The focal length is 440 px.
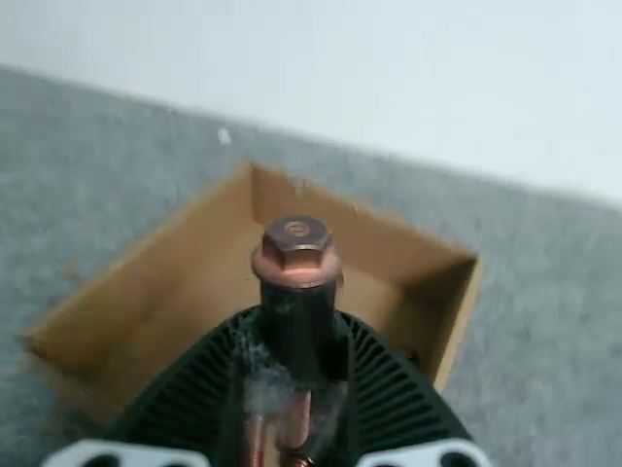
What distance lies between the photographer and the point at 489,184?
0.386 meters

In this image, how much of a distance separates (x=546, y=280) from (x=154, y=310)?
0.830 feet

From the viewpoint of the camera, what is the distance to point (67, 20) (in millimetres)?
389

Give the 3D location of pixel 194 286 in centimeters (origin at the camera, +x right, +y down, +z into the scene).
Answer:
(-7.5, 3.1, 25.8)

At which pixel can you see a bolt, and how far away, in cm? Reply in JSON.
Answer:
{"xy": [296, 251], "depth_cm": 9.2}

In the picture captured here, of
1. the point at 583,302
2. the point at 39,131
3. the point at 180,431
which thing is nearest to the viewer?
the point at 180,431

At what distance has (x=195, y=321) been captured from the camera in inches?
9.46

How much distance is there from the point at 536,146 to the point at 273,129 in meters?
0.229

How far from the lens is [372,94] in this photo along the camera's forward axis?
1.203ft

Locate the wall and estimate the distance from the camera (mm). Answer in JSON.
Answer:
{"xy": [389, 78], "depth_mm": 355}

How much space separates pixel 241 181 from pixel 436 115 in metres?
0.187

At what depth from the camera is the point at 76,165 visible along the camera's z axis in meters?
0.336

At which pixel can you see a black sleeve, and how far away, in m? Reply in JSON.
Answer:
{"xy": [294, 326], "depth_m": 0.099}

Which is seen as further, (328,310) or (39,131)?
(39,131)

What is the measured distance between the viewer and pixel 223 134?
39.7 cm

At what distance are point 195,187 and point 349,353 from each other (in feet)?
0.853

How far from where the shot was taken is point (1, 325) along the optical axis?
22.7 centimetres

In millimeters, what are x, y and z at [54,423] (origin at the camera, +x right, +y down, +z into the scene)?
(-119, 84, 195)

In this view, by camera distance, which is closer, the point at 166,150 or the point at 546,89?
the point at 546,89

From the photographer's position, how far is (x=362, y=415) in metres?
0.085
